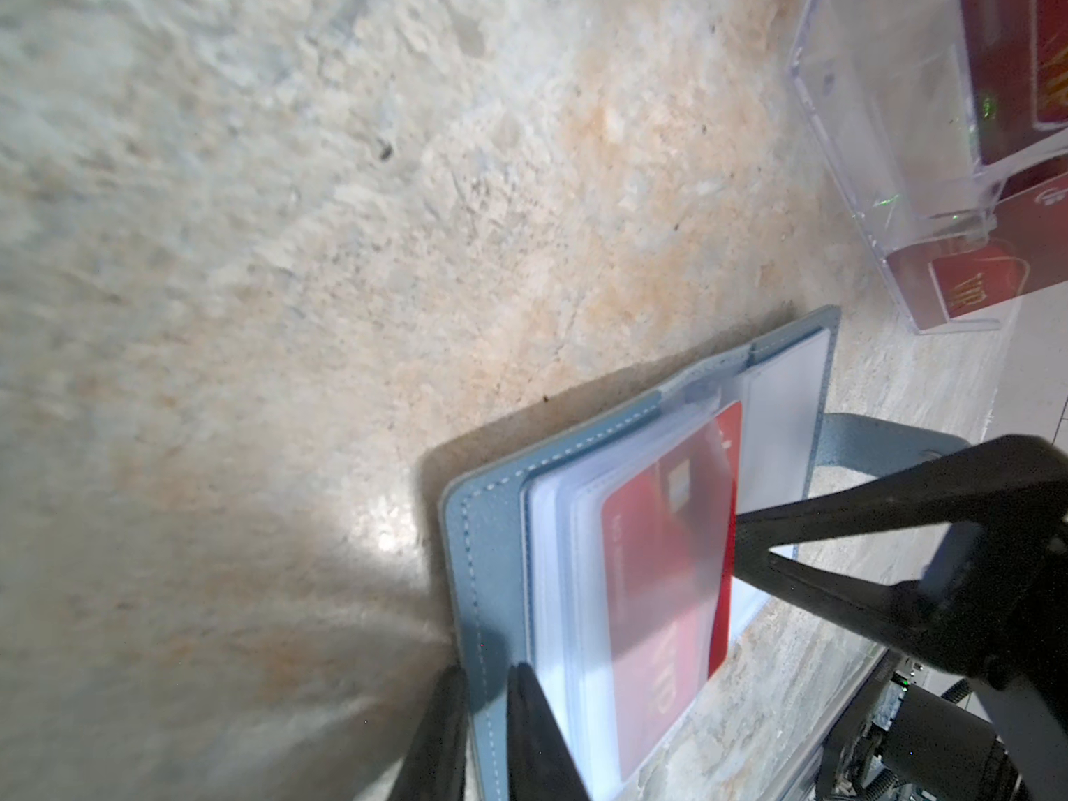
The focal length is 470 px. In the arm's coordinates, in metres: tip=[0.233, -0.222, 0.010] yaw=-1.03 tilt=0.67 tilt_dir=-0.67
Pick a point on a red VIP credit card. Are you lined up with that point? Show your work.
Red VIP credit card: pixel (669, 512)
Going straight down, the gripper lands at: (480, 693)
Offset right in the picture ≈ 0.049 m
Offset up in the picture ≈ 0.025 m
Picture right, in the arm's axes = (cos(yaw), sin(yaw)) = (cos(-1.03), sin(-1.03)) = (0.515, -0.857)
Picture up, in the arm's axes = (-sin(yaw), cos(yaw)) = (0.857, 0.515)
Move = offset right × picture right + offset up × picture up = 0.049 × (0.515, -0.857) + 0.025 × (0.857, 0.515) = (0.047, -0.029) m
New position = tip + move = (0.233, -0.222) + (0.047, -0.029) = (0.280, -0.251) m
Length of the move = √(0.047² + (-0.029)²) = 0.055 m
Lined up (within 0.02 m)? 0.055 ≥ 0.02, so no
